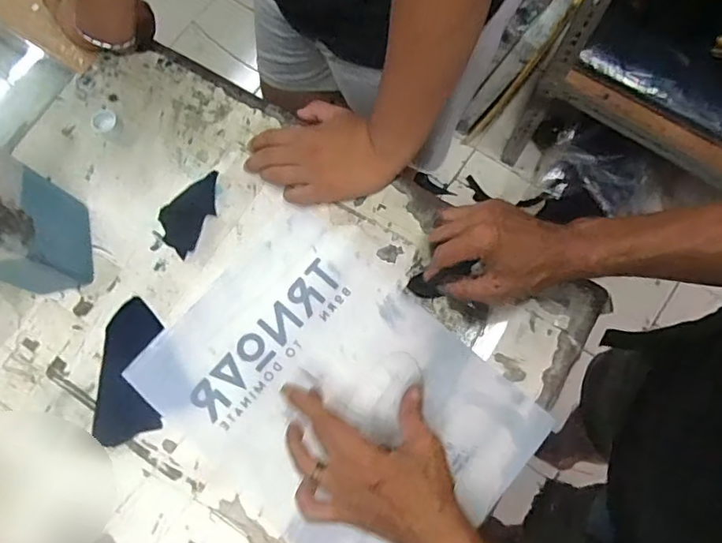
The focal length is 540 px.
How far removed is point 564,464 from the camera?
1.209 m

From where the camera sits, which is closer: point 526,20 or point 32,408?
point 32,408

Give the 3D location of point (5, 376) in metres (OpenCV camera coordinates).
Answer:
(-0.362, 0.107, 0.551)

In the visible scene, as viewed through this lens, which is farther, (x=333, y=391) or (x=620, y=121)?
(x=620, y=121)

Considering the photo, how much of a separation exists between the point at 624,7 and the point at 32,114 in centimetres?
95.6

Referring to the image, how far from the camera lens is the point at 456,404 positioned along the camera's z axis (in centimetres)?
52.4

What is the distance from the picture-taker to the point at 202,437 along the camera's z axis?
529 millimetres

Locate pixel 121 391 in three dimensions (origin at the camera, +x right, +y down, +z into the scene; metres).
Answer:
(-0.240, 0.121, 0.543)

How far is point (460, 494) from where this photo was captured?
50.2 centimetres

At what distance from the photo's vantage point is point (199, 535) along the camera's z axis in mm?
507

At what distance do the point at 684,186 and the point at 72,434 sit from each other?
1.290m

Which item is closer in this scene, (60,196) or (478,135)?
(60,196)

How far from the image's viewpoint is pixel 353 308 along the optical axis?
55.5 centimetres

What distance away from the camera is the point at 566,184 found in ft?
4.268

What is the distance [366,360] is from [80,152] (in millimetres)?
396

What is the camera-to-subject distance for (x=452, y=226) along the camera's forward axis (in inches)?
18.57

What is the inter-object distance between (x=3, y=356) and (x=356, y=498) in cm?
40.1

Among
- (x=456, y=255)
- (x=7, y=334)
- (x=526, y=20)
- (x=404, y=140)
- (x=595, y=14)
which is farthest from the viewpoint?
(x=526, y=20)

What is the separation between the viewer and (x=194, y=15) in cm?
146.0

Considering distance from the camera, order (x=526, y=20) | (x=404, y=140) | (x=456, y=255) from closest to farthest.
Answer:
(x=456, y=255), (x=404, y=140), (x=526, y=20)

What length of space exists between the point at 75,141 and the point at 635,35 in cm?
93.5

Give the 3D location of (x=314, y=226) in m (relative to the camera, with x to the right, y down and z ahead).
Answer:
(-0.049, -0.047, 0.577)

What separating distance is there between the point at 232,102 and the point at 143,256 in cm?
19.9
